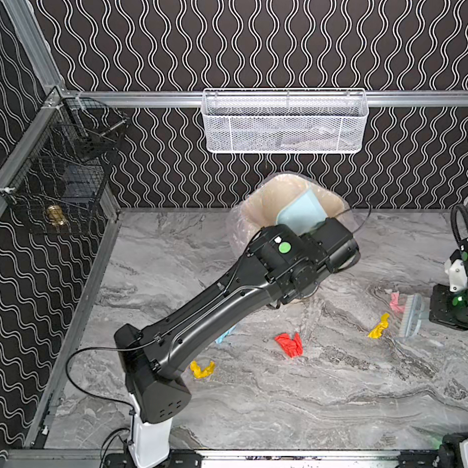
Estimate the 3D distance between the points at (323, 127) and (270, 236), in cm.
57.8
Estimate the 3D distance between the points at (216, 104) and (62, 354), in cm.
76.0
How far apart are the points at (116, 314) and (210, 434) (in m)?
0.41
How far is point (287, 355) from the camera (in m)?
0.91
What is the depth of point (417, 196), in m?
1.23
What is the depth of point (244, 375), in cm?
89.4
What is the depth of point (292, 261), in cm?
46.2
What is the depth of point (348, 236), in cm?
53.7
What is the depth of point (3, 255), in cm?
75.8
